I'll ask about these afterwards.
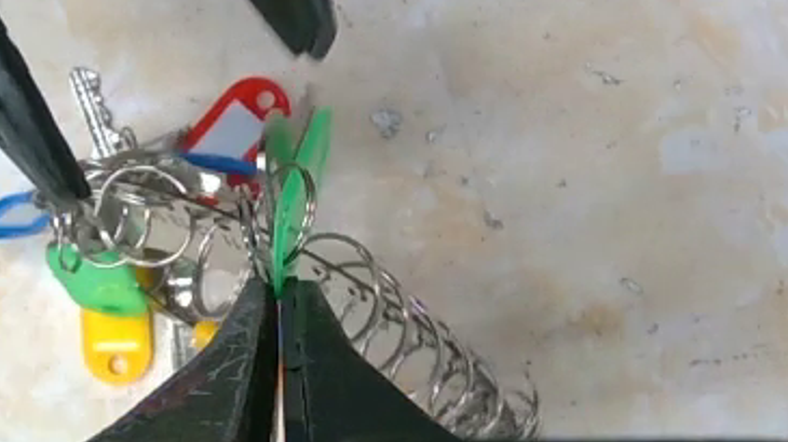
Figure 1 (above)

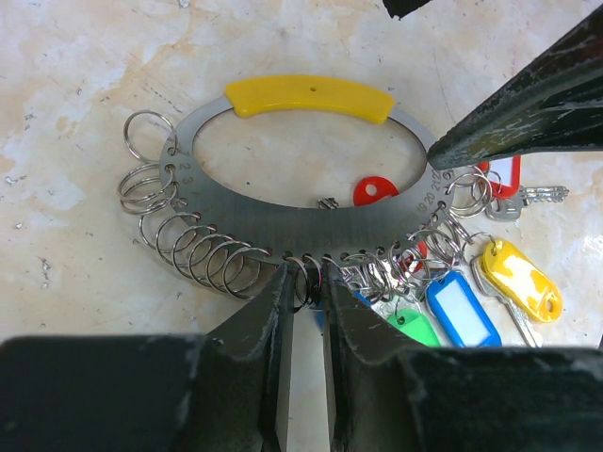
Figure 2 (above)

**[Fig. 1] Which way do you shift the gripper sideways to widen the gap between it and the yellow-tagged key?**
right

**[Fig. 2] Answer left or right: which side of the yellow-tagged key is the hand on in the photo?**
left

